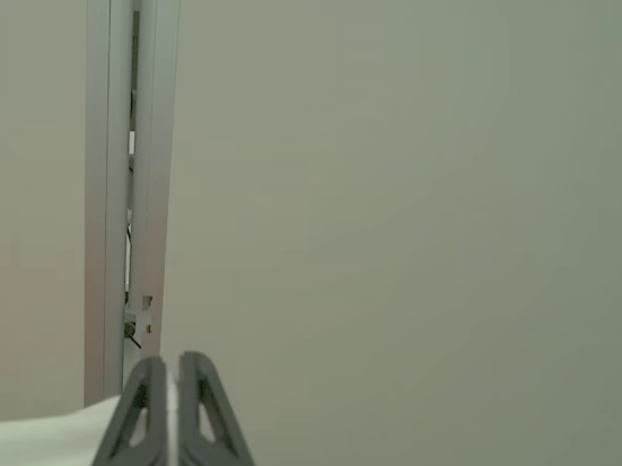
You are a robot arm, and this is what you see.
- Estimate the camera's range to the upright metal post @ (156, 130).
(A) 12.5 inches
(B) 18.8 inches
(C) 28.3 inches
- (B)
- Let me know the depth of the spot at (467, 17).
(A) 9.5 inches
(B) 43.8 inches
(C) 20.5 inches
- (C)
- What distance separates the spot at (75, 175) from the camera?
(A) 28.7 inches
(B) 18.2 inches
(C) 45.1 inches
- (B)
